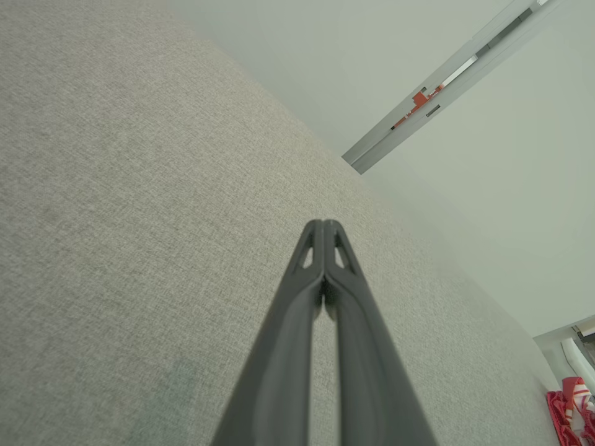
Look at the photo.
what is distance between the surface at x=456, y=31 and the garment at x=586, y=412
About 68.5 cm.
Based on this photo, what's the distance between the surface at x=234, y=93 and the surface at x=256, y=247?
About 20.1 cm.
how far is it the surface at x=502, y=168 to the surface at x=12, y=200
About 87.3 cm.
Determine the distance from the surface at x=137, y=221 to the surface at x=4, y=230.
About 5.9 cm.
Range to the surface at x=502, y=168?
About 71.7 cm.
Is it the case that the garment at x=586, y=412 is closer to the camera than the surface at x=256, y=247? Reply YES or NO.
NO.
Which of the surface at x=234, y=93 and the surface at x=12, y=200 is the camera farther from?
The surface at x=234, y=93.
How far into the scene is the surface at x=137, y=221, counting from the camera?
About 18.2 cm.
